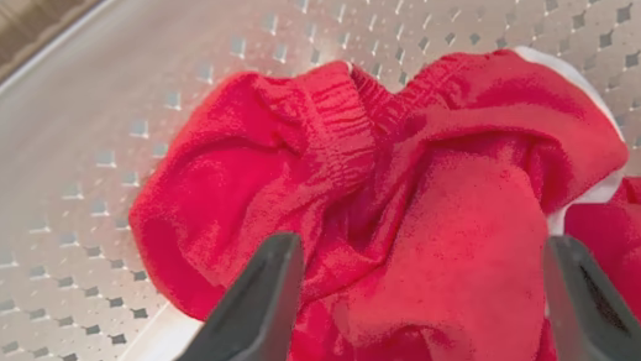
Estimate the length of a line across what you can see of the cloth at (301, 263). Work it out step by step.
Actual size ≈ 12.4 cm
Endpoints: (137, 199), (536, 355)
Size in the image = sqrt((536 - 137)^2 + (355 - 199)^2) = 428 px
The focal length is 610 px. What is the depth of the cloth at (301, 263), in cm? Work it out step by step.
Distance from the camera = focal length * actual size / size in the image = 610 * 12.4 / 428 = 17.7 cm
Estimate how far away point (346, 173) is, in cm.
17.3
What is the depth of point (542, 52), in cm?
24.4
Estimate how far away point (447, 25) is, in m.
0.235
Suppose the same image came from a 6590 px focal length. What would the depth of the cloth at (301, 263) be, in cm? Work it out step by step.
Distance from the camera = focal length * actual size / size in the image = 6590 * 12.4 / 428 = 190.9 cm
